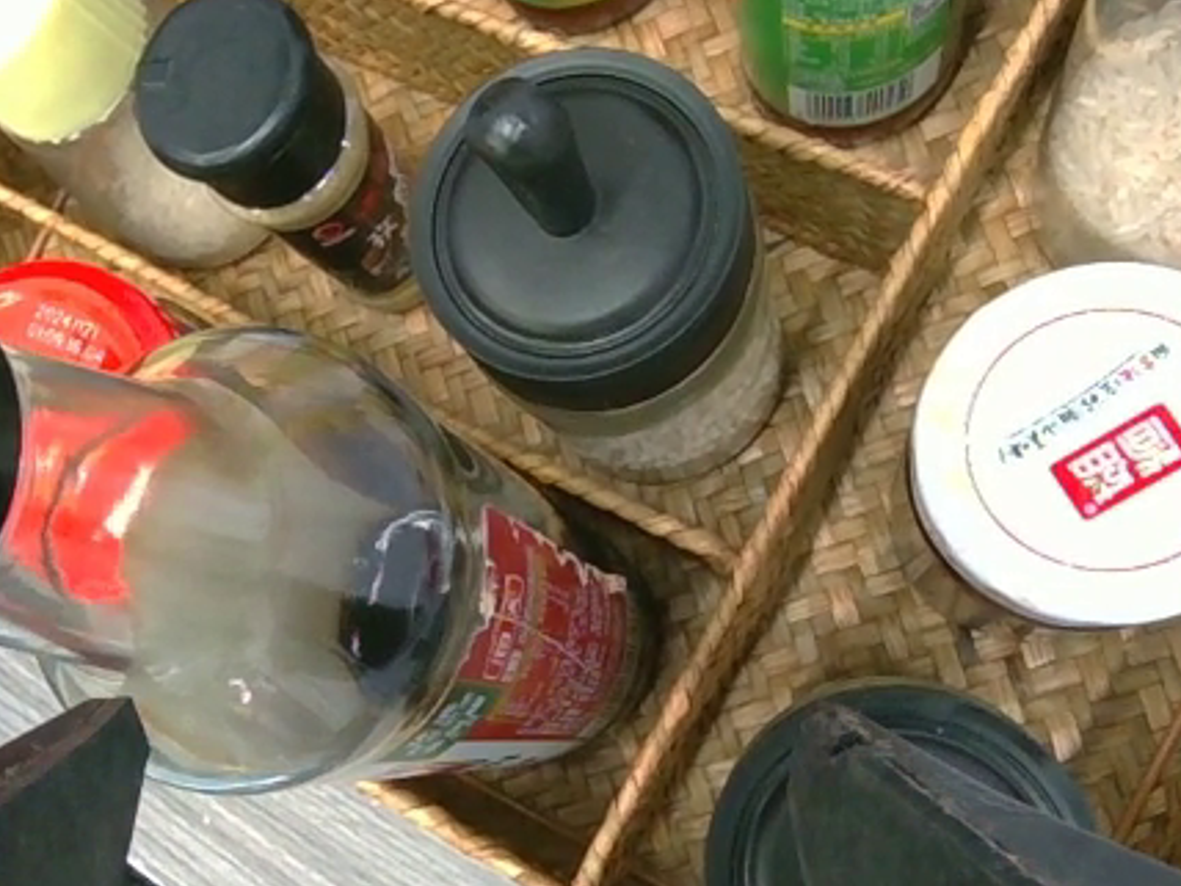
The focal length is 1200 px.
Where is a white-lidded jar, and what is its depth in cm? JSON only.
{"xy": [1116, 407], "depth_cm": 19.6}
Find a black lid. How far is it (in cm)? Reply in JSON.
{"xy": [586, 247], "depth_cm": 21.0}
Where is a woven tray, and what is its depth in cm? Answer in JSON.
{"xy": [773, 545], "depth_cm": 25.1}
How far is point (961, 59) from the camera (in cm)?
29.8
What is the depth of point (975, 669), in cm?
28.9
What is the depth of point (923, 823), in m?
0.105
